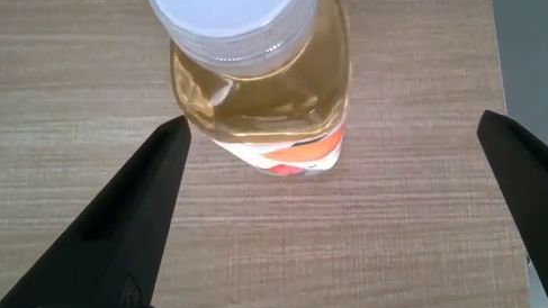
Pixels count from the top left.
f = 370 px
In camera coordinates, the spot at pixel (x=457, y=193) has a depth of 22.8 cm.
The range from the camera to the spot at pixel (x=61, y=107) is 28.1 cm.
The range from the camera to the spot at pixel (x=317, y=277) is 23.1 cm.
